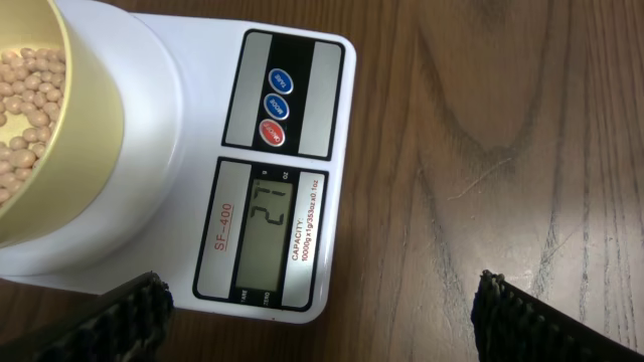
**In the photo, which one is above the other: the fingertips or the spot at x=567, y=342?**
The fingertips.

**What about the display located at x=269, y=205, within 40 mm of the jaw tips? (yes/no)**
No.

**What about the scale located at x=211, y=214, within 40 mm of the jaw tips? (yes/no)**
No.

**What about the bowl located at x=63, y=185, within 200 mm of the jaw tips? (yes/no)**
Yes.

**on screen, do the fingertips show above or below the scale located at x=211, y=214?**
Below.

